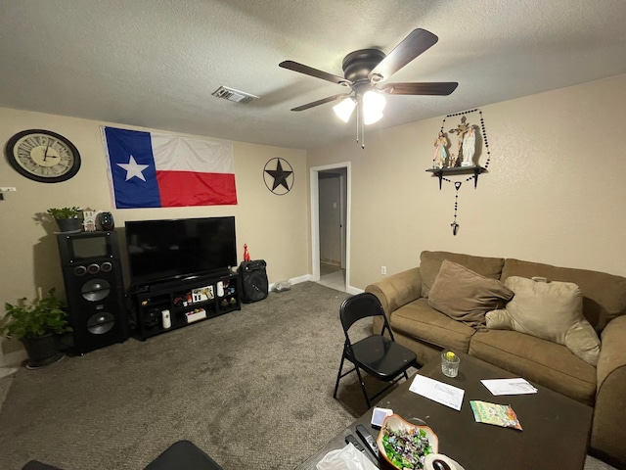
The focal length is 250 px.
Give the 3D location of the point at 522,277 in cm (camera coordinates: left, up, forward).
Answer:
(-181, -37, 215)

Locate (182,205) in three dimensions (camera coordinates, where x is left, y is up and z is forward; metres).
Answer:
(1.72, 0.39, 3.29)

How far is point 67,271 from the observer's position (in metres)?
2.35

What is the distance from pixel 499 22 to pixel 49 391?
12.9 feet

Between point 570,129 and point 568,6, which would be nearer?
point 568,6

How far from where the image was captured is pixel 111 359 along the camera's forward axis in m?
2.40

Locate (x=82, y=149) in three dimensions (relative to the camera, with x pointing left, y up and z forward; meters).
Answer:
(2.42, 0.90, 2.62)

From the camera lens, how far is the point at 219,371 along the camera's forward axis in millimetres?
2238

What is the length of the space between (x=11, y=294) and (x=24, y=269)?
25 centimetres

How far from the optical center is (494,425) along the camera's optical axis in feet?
3.59

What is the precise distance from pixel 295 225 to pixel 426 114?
2.65 m

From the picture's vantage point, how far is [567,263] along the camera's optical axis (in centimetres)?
217

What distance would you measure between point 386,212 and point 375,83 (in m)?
2.01

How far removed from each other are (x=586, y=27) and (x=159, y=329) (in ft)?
13.7

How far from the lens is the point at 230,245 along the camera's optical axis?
11.1 feet

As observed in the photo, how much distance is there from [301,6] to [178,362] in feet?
9.34

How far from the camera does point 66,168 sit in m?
2.55

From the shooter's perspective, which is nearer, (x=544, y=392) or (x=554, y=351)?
(x=544, y=392)

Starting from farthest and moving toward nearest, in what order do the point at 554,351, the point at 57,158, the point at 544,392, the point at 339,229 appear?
the point at 339,229 → the point at 57,158 → the point at 554,351 → the point at 544,392

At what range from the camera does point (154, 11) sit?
1.18 meters

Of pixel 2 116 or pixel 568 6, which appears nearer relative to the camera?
pixel 568 6

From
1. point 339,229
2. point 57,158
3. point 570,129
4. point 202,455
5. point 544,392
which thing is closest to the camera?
point 202,455

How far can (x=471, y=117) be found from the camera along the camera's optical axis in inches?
101
